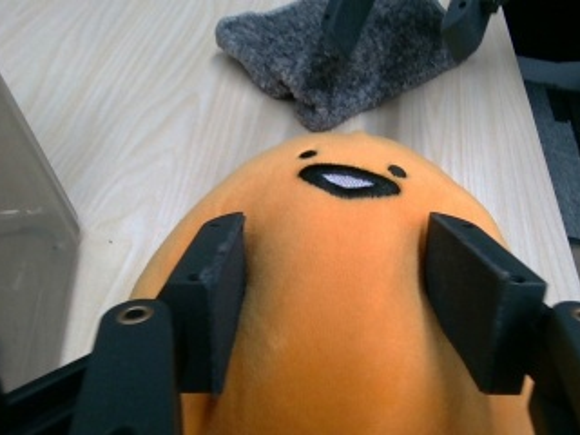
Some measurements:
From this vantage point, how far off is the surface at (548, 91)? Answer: That's 132.7 cm.
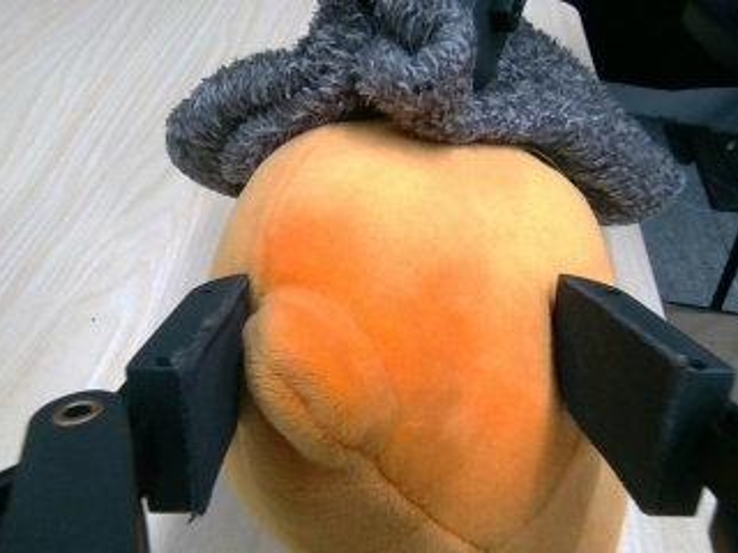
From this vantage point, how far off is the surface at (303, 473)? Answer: That's 7.9 cm.
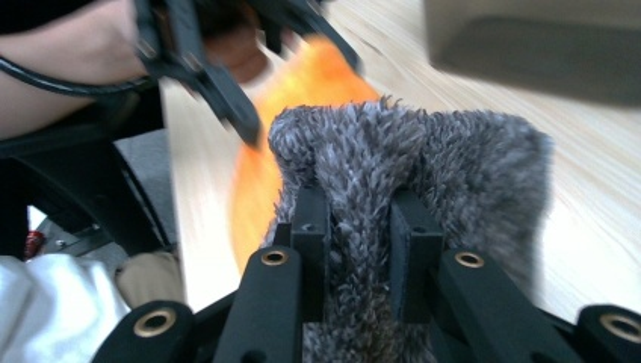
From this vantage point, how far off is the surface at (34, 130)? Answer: That's 33.2 cm.
